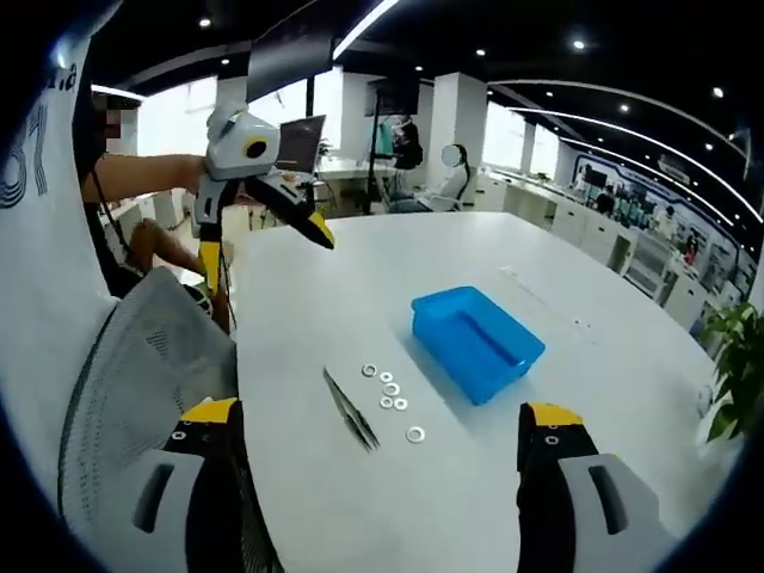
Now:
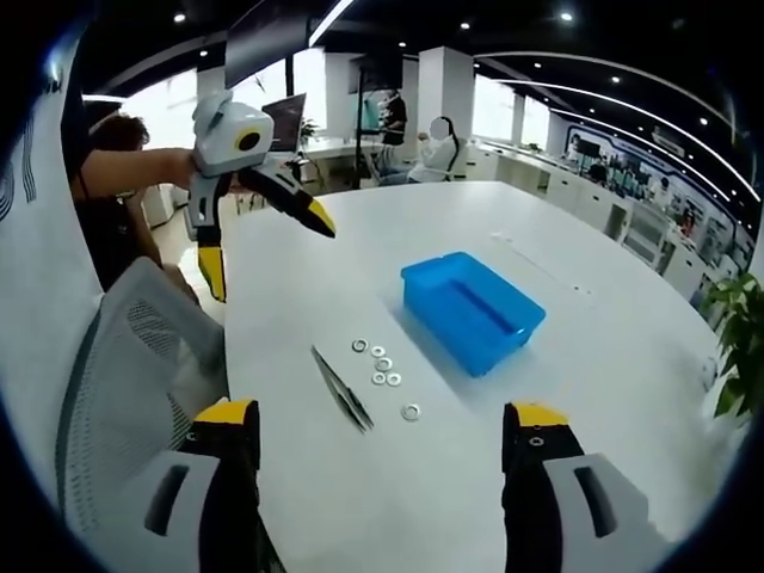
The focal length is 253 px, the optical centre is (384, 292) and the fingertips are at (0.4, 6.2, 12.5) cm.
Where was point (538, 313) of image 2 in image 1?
[539, 346]
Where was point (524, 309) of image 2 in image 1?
[525, 343]
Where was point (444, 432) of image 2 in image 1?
[446, 455]
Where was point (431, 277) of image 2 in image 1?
[440, 309]
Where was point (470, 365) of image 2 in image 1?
[473, 394]
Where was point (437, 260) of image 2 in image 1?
[446, 293]
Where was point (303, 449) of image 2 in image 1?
[312, 465]
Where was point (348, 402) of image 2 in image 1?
[357, 423]
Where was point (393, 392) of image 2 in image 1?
[399, 415]
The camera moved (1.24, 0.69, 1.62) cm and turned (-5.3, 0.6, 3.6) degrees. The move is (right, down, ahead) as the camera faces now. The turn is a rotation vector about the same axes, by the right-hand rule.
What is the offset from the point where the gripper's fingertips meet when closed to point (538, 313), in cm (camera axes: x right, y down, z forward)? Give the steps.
In image 1: (539, 346)
Lens distortion: too large to triangulate
Depth ≈ 27.7 cm
Right of the camera ≈ 19.6 cm
Down from the camera ≈ 2.7 cm
From the fingertips = (right, down, depth) − fingertips = (19.6, 2.7, 27.7) − (0.4, 6.2, 12.5) = (19.2, -3.5, 15.2) cm
Between the fingers? no
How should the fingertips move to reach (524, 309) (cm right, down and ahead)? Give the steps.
In image 1: (525, 343)
Lens distortion: too large to triangulate
Depth ≈ 29.8 cm
Right of the camera ≈ 18.6 cm
Down from the camera ≈ 2.3 cm
From the fingertips = (right, down, depth) − fingertips = (18.6, 2.3, 29.8) − (0.4, 6.2, 12.5) = (18.2, -3.9, 17.3) cm
Between the fingers? no
